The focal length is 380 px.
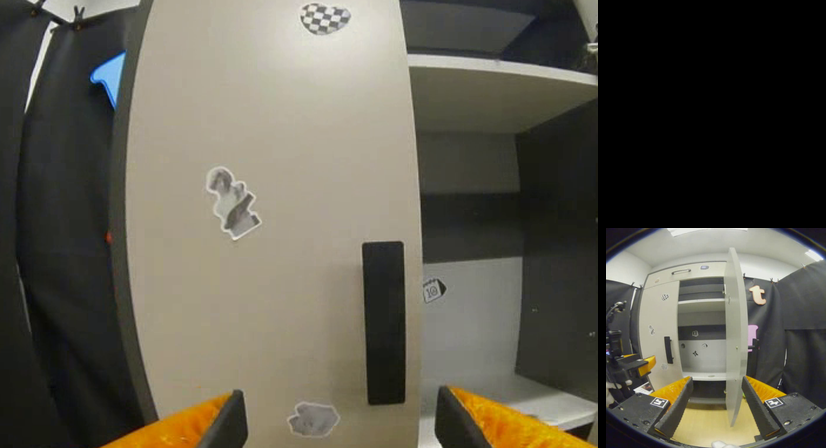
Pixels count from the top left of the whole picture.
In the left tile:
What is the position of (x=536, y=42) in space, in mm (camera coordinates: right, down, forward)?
(317, -293, 387)

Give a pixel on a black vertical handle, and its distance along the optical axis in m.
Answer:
[384, 323], 0.262 m

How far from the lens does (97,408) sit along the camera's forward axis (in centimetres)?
74.6

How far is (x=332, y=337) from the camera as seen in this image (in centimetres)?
28.8

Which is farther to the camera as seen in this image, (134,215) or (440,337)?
(440,337)

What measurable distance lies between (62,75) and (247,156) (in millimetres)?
829

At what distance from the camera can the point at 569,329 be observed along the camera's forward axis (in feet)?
1.284

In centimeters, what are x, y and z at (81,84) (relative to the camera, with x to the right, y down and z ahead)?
(-55.1, -38.9, 76.4)

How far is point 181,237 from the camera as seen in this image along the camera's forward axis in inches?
11.57

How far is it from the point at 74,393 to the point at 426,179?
3.216 ft

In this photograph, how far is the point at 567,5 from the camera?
0.975 ft

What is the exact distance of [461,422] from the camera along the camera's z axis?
107mm

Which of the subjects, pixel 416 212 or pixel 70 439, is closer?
pixel 416 212

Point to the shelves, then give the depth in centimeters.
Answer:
(499,88), 33.2 centimeters

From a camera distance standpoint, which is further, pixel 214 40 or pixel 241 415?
pixel 214 40

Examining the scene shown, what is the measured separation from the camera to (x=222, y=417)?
0.121 m

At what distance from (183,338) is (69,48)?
0.950 metres

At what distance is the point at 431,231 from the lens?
21.70 inches

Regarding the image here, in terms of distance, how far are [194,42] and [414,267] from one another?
29.5 cm
